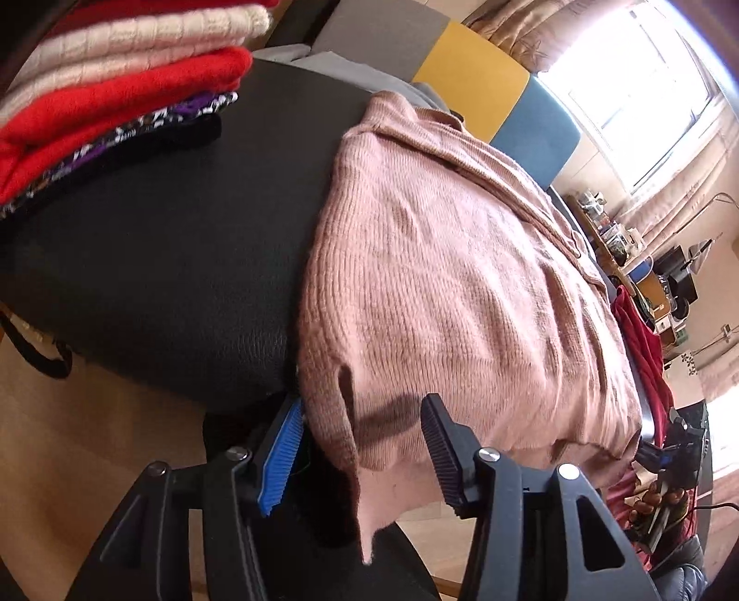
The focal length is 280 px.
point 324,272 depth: 127 millimeters
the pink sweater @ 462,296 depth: 150 millimeters
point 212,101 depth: 137 millimeters
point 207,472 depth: 61 millimeters
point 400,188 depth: 190 millimeters
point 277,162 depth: 183 millimeters
